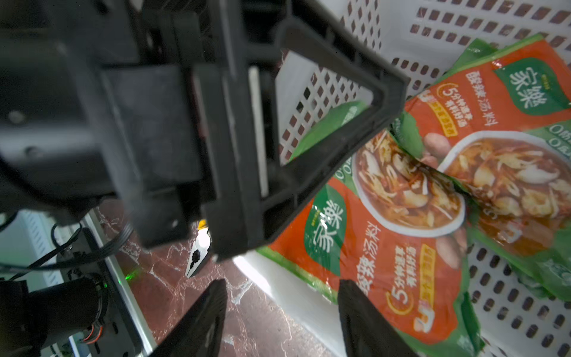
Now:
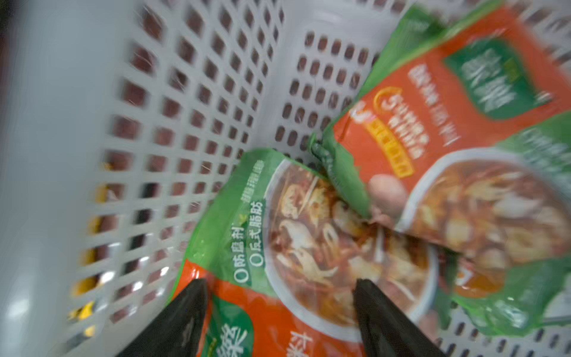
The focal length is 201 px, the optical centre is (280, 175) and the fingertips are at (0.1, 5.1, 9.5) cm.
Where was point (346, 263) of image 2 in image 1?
[402, 192]
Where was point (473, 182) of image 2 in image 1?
[503, 153]
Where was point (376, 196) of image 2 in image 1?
[428, 144]
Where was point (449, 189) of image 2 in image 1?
[482, 151]
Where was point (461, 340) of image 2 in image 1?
[514, 306]
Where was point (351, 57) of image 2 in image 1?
[425, 73]
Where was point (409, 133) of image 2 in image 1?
[458, 111]
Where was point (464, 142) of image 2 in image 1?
[501, 126]
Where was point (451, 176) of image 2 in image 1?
[486, 144]
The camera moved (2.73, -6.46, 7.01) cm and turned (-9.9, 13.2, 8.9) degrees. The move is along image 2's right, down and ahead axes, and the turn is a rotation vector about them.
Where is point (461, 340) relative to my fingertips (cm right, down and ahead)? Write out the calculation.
Same point in image 1: (514, 306)
Lens distortion: small
Without the rotation = (514, 306) rotated by (9.9, -13.2, -8.9) degrees = (426, 218)
Shift in y = 218 - 340 = -122 px
Pixels from centre = 218 - 175 = 43 px
Depth = (focal length · move down - pixels from centre · move ahead) / shift = (201 · (-6.46) - 43 · 7.01) / (-122) = (-1298.46 - 301.43) / (-122) = -1599.89 / (-122) = 13.1 cm
Right of the camera ≈ 11.9 cm
Down from the camera ≈ 10.0 cm
Offset = (right, down, depth) - fingertips = (11.9, 10.0, 13.1) - (0.1, 5.1, 9.5) = (11.8, 4.9, 3.6) cm
If I closed now, would that point be between the fingertips? no
